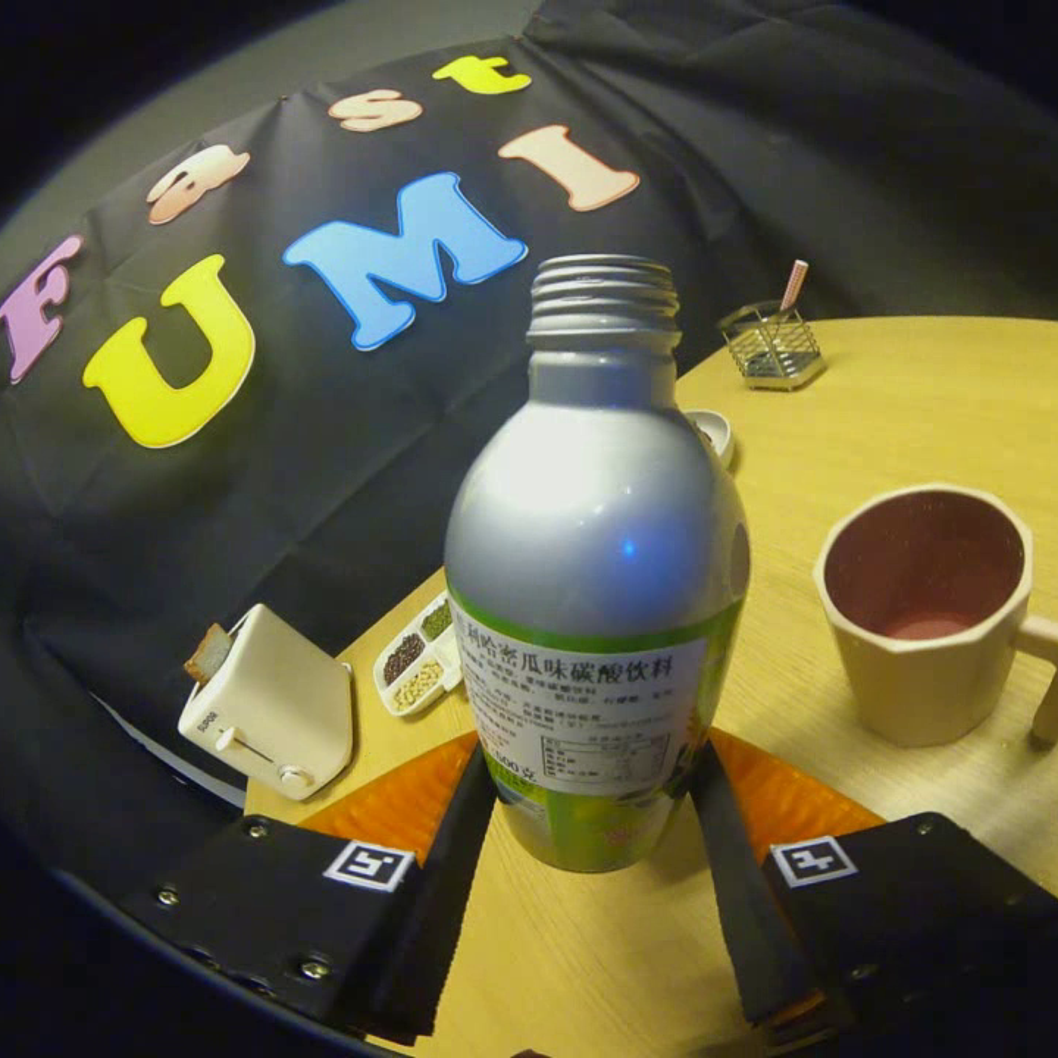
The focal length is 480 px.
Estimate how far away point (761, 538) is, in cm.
35.4
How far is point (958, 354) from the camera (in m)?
0.410
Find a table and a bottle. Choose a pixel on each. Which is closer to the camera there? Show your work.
Table: at (963, 412), depth ≈ 33.5 cm
Bottle: at (595, 515), depth ≈ 7.3 cm
Depths: 7.3 < 33.5
Closer: bottle
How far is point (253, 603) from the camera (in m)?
0.578
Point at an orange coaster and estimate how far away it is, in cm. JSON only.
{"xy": [801, 801], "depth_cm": 9.1}
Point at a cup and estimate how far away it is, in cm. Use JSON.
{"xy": [933, 610], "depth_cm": 18.7}
